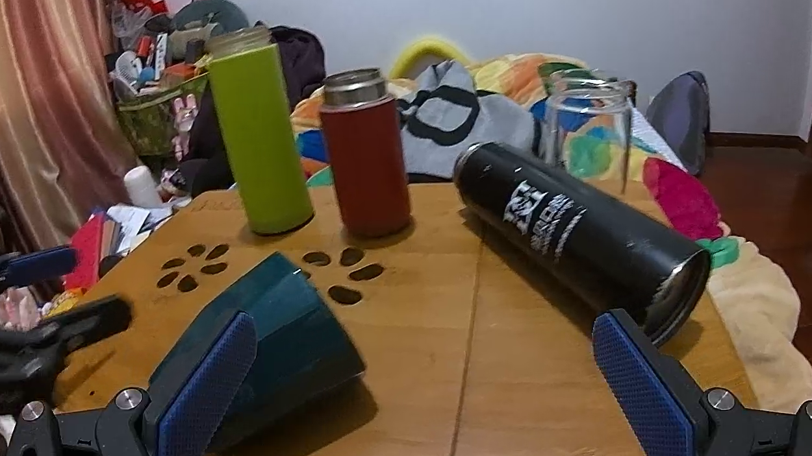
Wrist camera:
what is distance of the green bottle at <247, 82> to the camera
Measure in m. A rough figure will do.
0.29
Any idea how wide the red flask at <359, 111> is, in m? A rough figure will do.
0.06
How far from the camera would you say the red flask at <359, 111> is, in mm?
274
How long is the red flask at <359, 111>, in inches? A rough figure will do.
5
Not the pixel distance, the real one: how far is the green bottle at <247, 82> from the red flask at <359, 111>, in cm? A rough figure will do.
10
